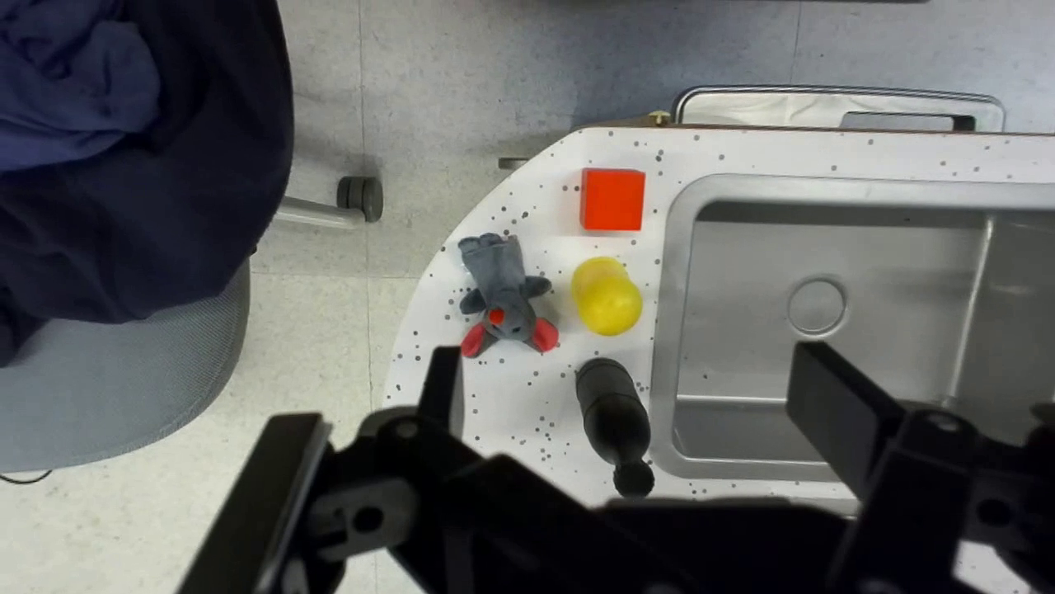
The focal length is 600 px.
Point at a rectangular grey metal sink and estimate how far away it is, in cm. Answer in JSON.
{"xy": [678, 271], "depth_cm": 33.7}
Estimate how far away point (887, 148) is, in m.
0.323
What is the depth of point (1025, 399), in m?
0.376
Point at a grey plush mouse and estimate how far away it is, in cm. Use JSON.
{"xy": [504, 289], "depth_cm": 31.5}
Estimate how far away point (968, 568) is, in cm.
38.8
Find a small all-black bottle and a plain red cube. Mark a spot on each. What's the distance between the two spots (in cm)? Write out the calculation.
Small all-black bottle: at (614, 416), depth ≈ 28.6 cm
Plain red cube: at (612, 200), depth ≈ 30.2 cm
Difference across the image ≈ 10.5 cm
Depth difference = 30.2 − 28.6 = 1.6 cm
Total distance = √(difference across the image² + depth difference²) = √(10.5² + 1.6²) = 10.6 cm
